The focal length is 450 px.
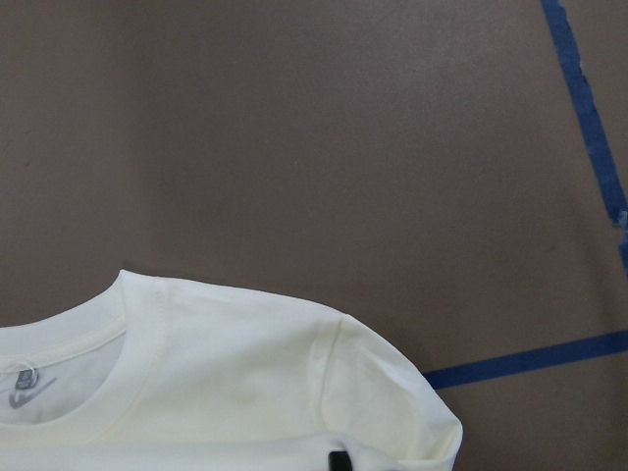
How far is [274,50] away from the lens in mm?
266

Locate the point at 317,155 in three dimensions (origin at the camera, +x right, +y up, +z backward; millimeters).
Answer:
(1, 44, -256)

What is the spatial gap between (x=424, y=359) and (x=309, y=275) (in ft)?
0.251

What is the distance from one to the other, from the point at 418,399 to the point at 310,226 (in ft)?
0.355

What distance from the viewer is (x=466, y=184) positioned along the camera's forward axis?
9.52 inches

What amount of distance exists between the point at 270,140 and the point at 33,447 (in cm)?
24.2

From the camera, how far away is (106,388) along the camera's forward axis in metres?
0.276

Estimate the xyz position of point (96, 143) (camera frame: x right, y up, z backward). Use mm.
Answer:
(-138, 57, -287)

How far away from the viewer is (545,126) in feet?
0.771

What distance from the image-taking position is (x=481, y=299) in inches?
9.37

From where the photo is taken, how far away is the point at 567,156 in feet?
0.762

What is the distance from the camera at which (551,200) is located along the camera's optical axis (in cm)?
23.3

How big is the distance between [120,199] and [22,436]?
0.164 m

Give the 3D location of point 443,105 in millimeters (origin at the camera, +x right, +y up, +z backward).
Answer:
(69, 70, -246)

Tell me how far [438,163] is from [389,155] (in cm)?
2.7

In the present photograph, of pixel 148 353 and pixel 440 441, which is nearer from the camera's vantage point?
pixel 440 441

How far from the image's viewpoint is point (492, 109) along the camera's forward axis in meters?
0.241

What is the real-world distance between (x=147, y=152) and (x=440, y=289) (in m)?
0.191

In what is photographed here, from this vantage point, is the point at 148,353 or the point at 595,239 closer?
the point at 595,239

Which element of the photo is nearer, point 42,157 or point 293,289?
point 293,289

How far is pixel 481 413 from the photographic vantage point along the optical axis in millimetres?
236

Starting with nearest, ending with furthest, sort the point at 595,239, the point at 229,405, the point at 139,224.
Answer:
the point at 595,239, the point at 229,405, the point at 139,224

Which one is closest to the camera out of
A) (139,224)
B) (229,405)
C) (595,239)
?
(595,239)
